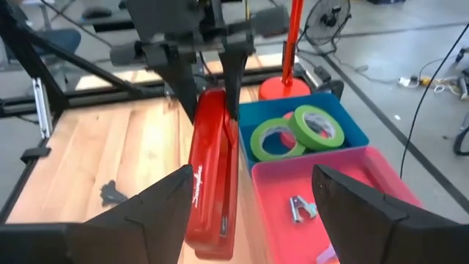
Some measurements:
1. If the gripper slid straight sideways into the tape, which side of the tape, as the camera sees it, would take the hit, left or right?
left
2. Is it untrue that the tape is not left of the red stapler?
no
3. Which of the red stapler or the tape could a straight wire from the camera reach only using the longer length?
the tape
4. A laser rangefinder at the camera fires one pulse that strikes both the red stapler and the tape. Does the reflection off the red stapler come back earlier?
yes
